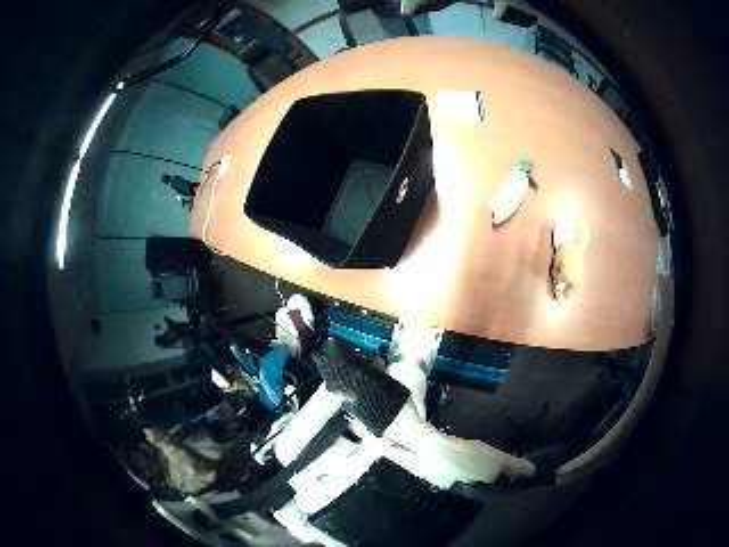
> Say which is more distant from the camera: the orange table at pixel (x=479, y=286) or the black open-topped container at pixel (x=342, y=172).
The black open-topped container.
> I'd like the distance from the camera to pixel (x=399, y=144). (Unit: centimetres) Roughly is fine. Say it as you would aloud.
Thirty-three centimetres.
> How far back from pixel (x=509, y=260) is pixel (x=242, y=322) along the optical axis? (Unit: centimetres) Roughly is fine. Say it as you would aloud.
Sixty-nine centimetres.
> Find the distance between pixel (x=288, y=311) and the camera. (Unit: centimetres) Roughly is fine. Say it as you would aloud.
One hundred twenty-one centimetres.
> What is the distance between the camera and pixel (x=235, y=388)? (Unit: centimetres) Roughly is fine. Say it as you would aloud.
Sixty-six centimetres.
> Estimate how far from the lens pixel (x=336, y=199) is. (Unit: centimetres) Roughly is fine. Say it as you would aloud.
Fifty-four centimetres.
